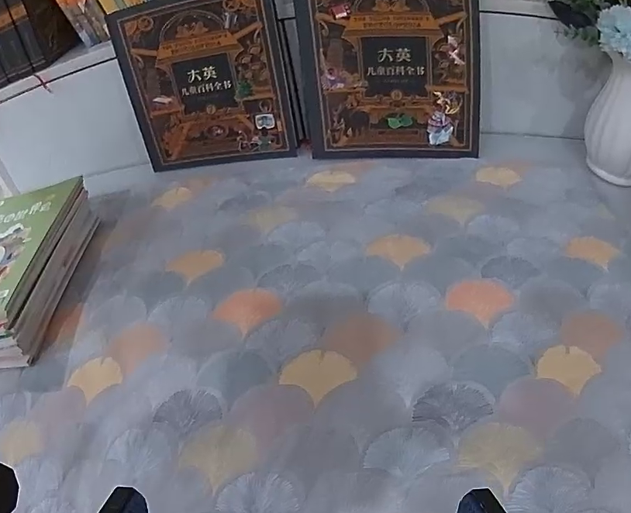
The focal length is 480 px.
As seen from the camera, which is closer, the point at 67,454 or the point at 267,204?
the point at 67,454

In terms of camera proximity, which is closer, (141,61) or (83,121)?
(141,61)

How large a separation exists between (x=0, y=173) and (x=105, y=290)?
427 mm

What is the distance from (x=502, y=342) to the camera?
13.24 inches

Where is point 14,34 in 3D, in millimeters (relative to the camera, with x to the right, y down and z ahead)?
(-408, -343, 526)

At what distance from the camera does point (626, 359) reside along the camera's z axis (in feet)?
1.020

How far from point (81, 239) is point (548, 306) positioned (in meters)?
0.488

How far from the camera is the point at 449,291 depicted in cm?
38.3

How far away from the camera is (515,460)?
0.875ft

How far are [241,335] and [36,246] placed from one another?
240mm

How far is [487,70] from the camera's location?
54.5 centimetres

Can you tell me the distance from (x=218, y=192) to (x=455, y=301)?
316 millimetres

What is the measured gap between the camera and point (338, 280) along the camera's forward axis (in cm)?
41.1

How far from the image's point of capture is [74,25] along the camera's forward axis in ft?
1.842

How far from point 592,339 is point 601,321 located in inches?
0.96

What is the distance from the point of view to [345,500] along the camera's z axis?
0.265 m

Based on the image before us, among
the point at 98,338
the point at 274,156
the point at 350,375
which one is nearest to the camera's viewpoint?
the point at 350,375

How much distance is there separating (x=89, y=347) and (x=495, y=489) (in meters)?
0.356

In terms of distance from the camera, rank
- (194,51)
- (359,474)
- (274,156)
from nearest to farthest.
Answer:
(359,474)
(194,51)
(274,156)

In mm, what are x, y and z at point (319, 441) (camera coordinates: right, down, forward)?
(3, 122, 299)

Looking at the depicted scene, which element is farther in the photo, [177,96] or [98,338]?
[177,96]

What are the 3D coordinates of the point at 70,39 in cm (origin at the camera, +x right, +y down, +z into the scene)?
(-35.3, -34.7, 59.8)

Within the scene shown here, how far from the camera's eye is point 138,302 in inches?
16.91
